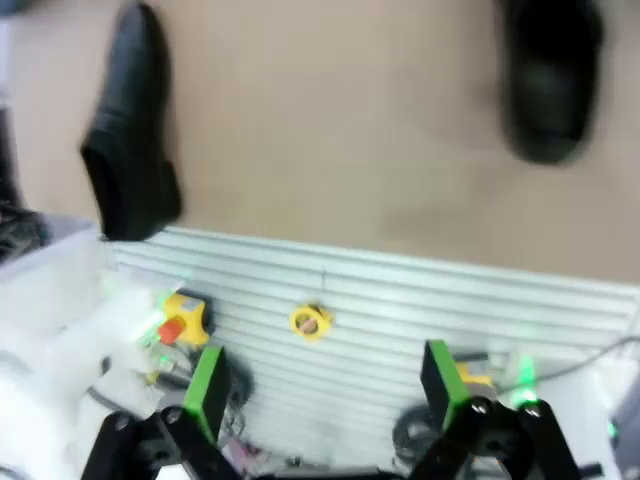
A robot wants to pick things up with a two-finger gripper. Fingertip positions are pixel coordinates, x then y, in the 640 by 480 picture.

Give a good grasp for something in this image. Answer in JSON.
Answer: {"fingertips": [[293, 302], [329, 332]]}

